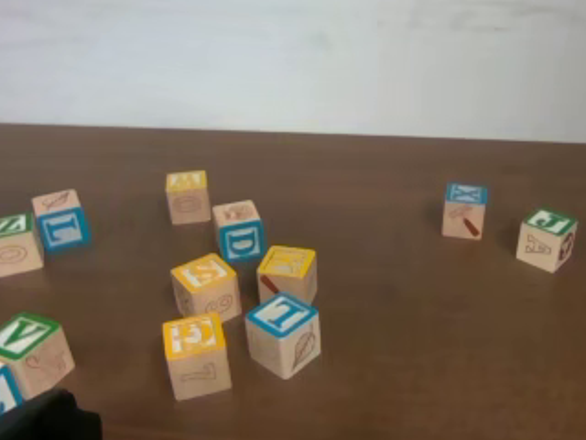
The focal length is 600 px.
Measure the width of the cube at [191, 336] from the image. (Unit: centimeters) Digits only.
2.9
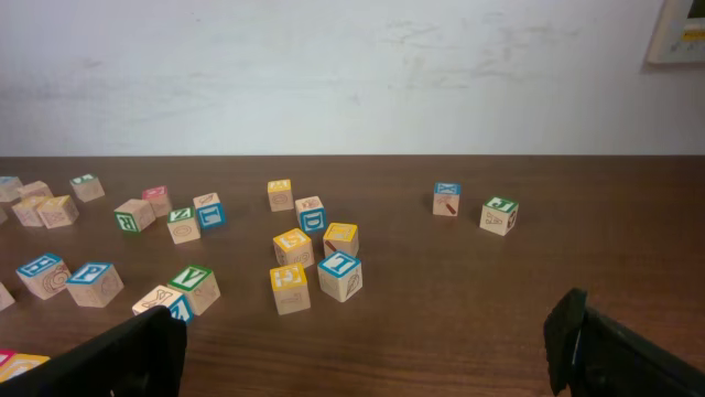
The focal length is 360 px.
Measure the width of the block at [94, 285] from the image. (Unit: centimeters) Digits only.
4.7
